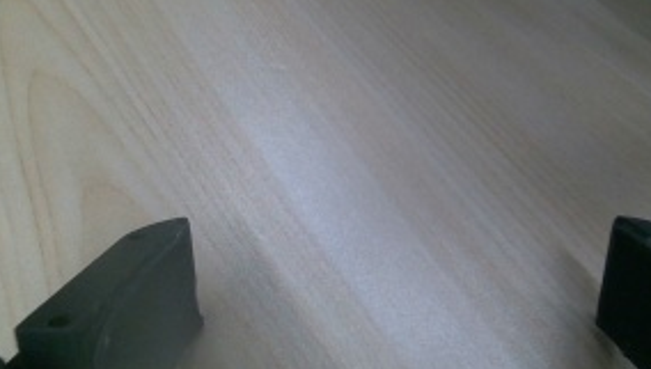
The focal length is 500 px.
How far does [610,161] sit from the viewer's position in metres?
0.12

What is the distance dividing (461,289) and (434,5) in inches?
3.46

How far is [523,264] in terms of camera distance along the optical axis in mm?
103

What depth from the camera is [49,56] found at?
14.5 centimetres

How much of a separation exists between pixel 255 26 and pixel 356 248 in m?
0.08

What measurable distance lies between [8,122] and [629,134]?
0.16 metres

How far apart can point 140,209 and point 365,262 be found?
5.3cm

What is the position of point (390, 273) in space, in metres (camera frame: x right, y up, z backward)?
(0.014, -0.019, -0.104)

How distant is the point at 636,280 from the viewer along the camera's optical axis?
75mm

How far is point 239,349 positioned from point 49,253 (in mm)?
49

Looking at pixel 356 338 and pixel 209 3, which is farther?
pixel 209 3

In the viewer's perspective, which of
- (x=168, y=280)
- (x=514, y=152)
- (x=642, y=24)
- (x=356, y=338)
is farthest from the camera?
(x=642, y=24)

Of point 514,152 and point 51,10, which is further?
point 51,10

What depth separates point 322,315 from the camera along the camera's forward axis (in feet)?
0.33

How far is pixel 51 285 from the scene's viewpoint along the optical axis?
10.8 cm

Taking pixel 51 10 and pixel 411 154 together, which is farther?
pixel 51 10

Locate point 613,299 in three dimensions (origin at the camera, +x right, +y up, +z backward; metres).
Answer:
(0.049, -0.019, -0.080)

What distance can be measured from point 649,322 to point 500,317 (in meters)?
0.03

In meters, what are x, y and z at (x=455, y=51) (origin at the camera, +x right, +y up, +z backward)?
(0.036, 0.036, -0.137)

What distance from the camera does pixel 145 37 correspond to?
147 millimetres

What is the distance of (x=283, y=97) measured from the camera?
13.2 centimetres

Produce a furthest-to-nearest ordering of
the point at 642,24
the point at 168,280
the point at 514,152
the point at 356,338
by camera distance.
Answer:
the point at 642,24, the point at 514,152, the point at 356,338, the point at 168,280

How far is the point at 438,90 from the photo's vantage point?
0.13 meters
